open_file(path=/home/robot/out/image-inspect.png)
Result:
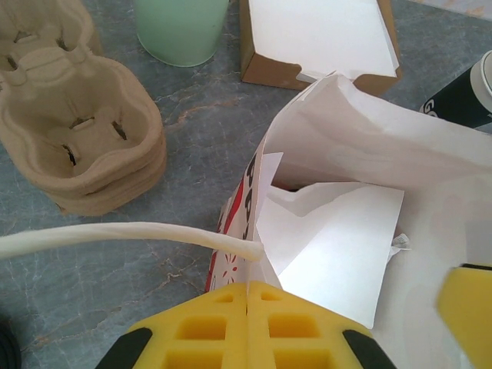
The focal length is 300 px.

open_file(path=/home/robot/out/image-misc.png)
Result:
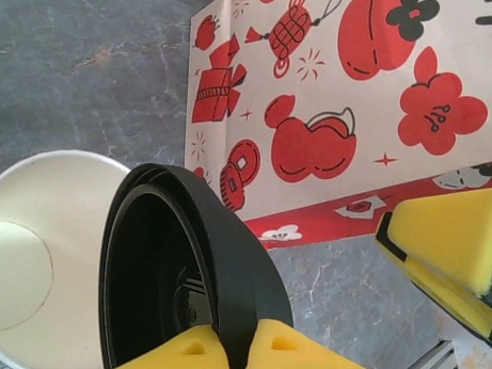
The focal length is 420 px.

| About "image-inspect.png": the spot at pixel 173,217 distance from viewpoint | 33.2 cm. |
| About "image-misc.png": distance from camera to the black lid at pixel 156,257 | 15.4 cm. |
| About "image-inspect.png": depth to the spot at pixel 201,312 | 7.1 cm. |
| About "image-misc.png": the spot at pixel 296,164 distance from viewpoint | 25.0 cm. |
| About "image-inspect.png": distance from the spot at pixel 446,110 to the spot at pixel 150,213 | 41.6 cm. |
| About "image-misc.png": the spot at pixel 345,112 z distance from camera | 23.2 cm. |
